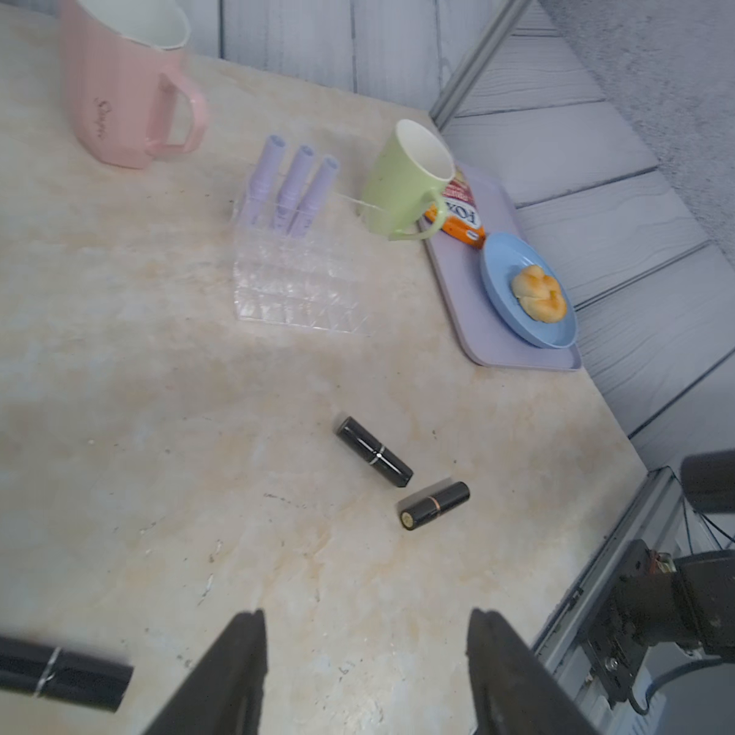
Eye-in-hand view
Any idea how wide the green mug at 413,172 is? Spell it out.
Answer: eight centimetres
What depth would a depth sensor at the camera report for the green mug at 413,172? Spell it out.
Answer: forty-four centimetres
